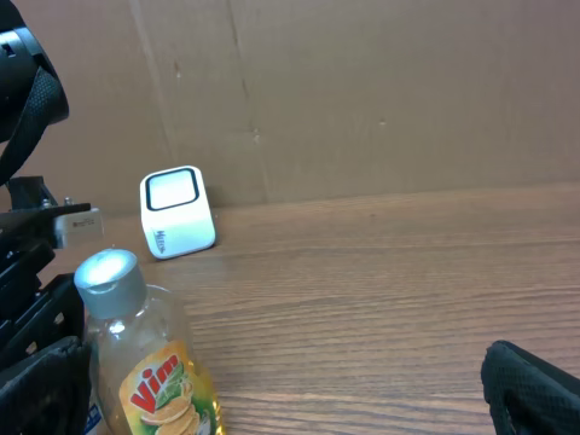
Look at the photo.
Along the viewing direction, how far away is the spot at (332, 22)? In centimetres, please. 52.3 centimetres
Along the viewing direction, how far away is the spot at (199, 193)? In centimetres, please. 54.7 centimetres
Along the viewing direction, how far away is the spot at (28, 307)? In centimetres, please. 21.1 centimetres
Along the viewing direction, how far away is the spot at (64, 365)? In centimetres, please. 8.6 centimetres
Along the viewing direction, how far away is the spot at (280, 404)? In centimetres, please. 30.1 centimetres
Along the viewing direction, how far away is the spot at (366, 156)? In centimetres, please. 59.6 centimetres
